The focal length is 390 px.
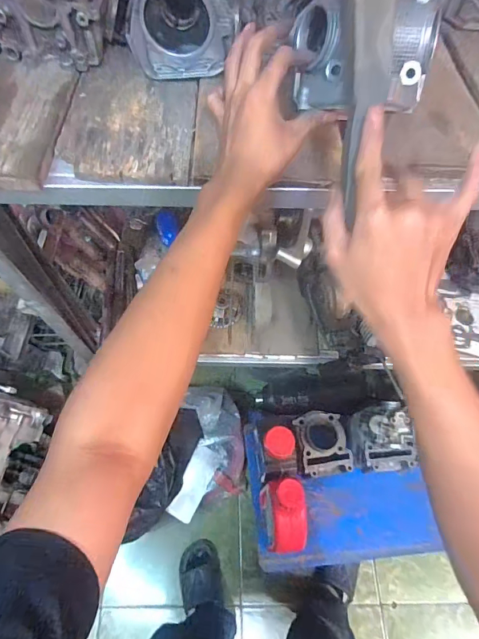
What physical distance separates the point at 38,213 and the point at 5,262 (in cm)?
19.0

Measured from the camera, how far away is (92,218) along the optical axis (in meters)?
0.999

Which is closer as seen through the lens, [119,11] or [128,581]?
[119,11]

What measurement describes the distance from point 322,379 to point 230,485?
0.434m

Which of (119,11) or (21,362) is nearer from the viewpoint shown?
(119,11)

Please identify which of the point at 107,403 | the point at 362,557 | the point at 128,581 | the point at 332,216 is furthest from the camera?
the point at 128,581

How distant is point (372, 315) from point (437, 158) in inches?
8.62

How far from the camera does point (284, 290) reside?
0.942 m

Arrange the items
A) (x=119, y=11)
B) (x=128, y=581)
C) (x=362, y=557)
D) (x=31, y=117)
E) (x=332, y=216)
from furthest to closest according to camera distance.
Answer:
(x=128, y=581) → (x=362, y=557) → (x=119, y=11) → (x=31, y=117) → (x=332, y=216)

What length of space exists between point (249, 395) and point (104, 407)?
110.6 centimetres

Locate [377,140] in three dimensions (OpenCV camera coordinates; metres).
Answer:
(0.106, -0.139, 0.298)

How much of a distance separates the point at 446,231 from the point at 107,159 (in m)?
0.337

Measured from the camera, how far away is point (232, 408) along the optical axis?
1208mm

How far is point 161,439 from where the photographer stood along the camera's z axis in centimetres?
31.4

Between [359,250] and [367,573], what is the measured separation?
1202 millimetres

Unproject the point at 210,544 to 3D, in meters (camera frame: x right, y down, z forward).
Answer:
(-0.088, 0.660, 1.194)

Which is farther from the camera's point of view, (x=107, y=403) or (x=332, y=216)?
(x=332, y=216)

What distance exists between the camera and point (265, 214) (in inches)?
35.30

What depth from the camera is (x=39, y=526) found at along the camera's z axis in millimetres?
235

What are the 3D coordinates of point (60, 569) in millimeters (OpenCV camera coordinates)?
(-100, 139, 223)

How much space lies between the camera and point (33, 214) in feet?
2.340

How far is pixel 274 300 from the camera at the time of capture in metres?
0.942

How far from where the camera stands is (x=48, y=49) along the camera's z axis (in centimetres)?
46.1
